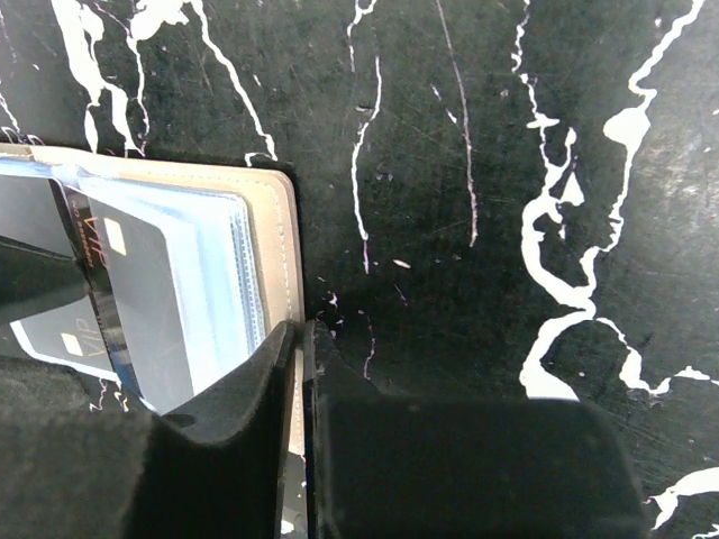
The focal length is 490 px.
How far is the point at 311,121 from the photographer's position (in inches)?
4.69

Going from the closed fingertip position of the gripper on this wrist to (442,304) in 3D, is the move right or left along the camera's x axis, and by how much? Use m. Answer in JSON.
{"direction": "right", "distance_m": 0.041}

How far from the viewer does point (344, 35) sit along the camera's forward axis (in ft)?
0.350

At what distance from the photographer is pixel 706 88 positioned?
0.292 feet

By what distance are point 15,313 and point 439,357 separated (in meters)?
0.148

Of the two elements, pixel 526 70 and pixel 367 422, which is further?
pixel 526 70

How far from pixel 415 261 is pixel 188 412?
7.0 centimetres

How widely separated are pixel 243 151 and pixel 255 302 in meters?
0.051

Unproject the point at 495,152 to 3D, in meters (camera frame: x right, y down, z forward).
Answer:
(0.029, -0.025, 0.107)

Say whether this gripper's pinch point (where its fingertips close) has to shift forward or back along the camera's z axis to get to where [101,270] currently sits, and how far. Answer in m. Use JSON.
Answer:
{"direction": "forward", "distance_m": 0.024}

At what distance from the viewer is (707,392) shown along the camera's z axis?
115 mm

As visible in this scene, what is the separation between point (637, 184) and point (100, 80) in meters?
0.141

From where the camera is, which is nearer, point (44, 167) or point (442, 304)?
point (442, 304)

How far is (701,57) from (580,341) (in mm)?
63

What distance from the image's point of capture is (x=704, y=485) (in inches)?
4.99

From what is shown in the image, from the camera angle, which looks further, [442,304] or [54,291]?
[54,291]

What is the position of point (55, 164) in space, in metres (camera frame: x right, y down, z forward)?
(-0.102, -0.035, 0.156)

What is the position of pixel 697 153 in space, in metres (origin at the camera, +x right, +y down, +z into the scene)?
(0.062, -0.021, 0.094)

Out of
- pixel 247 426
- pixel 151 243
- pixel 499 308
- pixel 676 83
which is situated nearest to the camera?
pixel 247 426

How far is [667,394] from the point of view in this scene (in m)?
0.119

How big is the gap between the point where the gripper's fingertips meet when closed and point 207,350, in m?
0.048

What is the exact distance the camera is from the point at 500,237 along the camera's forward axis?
0.379 feet

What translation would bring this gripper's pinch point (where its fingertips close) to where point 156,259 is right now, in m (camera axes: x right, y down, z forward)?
(-0.050, -0.022, 0.012)

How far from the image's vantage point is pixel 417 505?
1.17 inches

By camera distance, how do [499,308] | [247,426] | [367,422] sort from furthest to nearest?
[499,308], [247,426], [367,422]

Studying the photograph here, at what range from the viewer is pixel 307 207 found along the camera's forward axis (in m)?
0.131

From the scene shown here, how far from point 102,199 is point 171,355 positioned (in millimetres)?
66
